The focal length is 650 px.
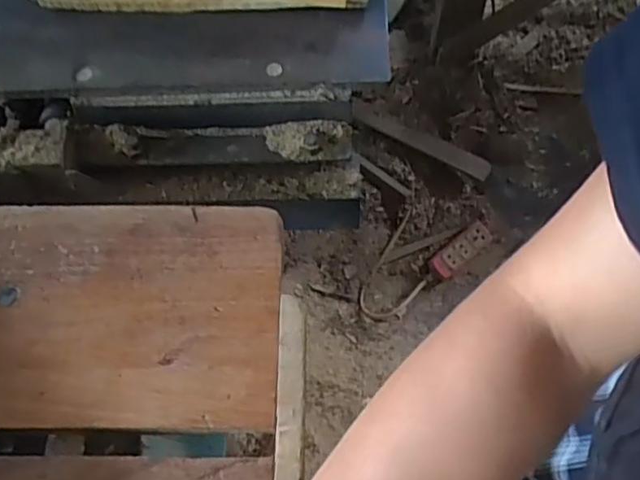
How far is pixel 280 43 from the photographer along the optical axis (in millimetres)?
663

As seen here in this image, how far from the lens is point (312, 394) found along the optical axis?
48.66 inches

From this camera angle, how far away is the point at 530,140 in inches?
61.88

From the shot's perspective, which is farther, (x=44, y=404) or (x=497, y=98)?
(x=497, y=98)

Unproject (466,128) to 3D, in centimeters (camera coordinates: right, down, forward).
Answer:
(35.3, -26.9, 155.9)

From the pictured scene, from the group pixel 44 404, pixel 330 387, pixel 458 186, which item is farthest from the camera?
pixel 458 186

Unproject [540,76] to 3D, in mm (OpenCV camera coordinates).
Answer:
(566, -421, 1663)

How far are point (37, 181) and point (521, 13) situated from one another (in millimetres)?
1346

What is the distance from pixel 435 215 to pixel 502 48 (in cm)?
51.5

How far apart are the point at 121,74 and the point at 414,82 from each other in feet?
3.34

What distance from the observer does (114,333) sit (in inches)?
18.26

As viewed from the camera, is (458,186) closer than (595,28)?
Yes

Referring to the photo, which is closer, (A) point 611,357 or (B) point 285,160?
(A) point 611,357

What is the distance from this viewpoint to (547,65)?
1676mm

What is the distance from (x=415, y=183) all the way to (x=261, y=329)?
41.85 inches

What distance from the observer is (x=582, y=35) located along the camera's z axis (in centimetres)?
167.7

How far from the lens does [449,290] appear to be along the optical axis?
1.37 metres

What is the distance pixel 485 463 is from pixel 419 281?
1.14 meters

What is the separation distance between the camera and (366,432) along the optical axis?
0.916 ft

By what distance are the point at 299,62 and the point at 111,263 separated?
11.74 inches

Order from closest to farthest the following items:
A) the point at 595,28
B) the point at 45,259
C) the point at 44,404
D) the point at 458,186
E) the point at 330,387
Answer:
the point at 44,404
the point at 45,259
the point at 330,387
the point at 458,186
the point at 595,28

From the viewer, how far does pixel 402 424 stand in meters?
0.27

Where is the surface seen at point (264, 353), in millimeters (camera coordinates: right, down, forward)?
(-39, 79, 450)
